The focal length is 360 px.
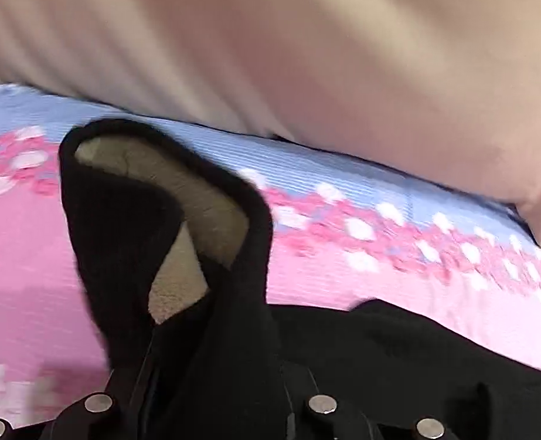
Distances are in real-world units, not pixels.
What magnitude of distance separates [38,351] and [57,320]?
29 mm

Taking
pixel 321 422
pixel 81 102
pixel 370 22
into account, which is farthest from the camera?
pixel 81 102

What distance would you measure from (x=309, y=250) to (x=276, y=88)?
225 millimetres

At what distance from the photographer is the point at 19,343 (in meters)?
0.19

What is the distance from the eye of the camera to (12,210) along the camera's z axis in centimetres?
26.9

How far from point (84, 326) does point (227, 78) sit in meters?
0.37

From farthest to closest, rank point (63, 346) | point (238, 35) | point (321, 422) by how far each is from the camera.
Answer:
point (238, 35)
point (63, 346)
point (321, 422)

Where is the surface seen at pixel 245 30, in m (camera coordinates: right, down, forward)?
(-0.022, -0.227, 0.389)

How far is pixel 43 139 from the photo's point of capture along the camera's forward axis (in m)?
0.37

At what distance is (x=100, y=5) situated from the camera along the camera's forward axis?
375 mm

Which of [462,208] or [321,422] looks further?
[462,208]

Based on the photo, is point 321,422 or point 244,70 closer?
point 321,422

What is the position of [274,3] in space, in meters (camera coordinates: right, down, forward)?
(0.013, -0.239, 0.349)

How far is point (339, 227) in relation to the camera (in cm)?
41.6

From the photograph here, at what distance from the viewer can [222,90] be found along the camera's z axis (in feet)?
1.56

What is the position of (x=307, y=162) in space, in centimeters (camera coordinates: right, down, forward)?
(5.4, -8.1, 50.9)

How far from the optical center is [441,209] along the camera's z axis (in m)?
0.54

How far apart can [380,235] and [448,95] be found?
0.20 m

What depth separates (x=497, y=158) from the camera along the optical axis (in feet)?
1.56

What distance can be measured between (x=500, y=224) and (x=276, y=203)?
1.555ft

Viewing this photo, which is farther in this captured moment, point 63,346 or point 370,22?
point 370,22

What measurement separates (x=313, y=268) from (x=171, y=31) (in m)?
0.34

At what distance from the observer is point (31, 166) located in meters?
0.32
